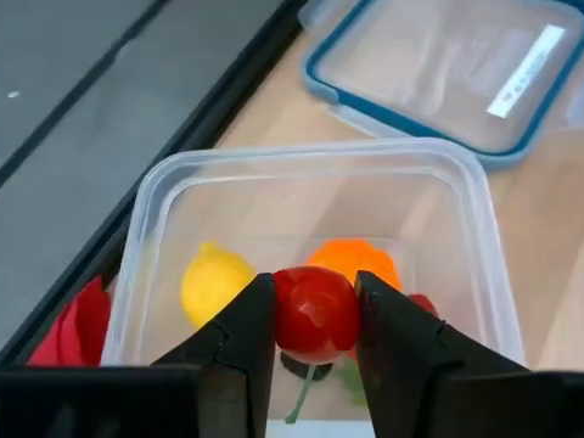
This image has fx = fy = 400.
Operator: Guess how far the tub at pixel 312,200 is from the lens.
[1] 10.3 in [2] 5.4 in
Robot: 1
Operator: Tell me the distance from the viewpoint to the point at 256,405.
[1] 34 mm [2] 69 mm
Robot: 2
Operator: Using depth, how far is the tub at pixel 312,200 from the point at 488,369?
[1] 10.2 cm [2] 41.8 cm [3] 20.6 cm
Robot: 3
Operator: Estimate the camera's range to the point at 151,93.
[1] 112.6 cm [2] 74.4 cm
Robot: 1
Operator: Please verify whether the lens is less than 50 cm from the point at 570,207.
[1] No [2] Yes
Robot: 2
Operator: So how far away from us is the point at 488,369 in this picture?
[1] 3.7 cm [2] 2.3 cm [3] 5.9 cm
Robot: 3
